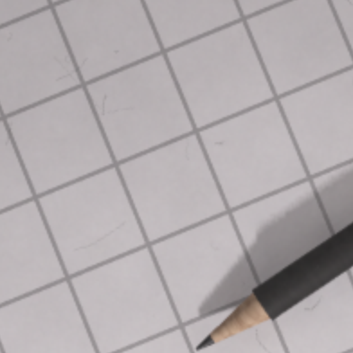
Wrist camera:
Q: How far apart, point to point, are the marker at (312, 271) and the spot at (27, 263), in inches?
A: 5.1 in.
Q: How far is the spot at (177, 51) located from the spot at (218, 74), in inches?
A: 0.9 in.
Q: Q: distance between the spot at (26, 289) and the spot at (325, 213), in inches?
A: 5.5 in.
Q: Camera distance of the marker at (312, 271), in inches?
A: 13.5 in.
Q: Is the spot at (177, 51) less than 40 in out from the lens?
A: Yes.
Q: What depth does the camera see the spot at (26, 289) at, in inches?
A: 14.8 in.
